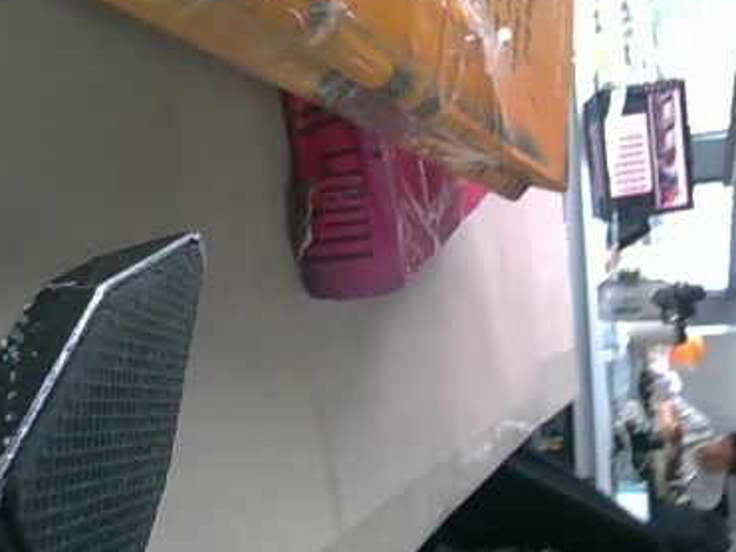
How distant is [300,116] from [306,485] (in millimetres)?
114

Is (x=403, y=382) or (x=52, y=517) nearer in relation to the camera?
(x=52, y=517)

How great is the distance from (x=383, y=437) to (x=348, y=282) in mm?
85

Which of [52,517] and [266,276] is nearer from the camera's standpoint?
[52,517]

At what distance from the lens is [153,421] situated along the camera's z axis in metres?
0.086

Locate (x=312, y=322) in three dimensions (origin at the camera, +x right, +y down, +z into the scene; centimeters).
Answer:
(-1.8, 1.5, 25.7)

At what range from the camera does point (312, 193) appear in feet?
0.795

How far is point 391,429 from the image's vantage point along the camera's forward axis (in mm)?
312

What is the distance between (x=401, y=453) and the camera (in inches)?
12.52

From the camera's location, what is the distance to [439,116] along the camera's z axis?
18.3 cm

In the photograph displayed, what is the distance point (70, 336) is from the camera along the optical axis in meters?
0.070

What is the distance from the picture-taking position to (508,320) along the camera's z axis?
501 millimetres

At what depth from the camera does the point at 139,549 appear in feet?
0.270

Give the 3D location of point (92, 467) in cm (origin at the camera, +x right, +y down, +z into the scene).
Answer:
(-2.4, 1.7, 7.2)

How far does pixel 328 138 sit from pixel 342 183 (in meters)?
0.014

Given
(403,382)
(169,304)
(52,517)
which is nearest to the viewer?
(52,517)

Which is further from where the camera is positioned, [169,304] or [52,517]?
[169,304]

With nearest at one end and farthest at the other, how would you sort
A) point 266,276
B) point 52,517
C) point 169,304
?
point 52,517 → point 169,304 → point 266,276

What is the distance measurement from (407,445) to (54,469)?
26.9 centimetres

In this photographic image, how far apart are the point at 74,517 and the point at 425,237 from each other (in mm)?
198

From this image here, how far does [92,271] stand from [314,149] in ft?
0.530

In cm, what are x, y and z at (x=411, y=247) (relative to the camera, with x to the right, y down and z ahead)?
(1.4, -0.9, 24.6)

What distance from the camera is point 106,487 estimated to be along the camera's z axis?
7.4 centimetres
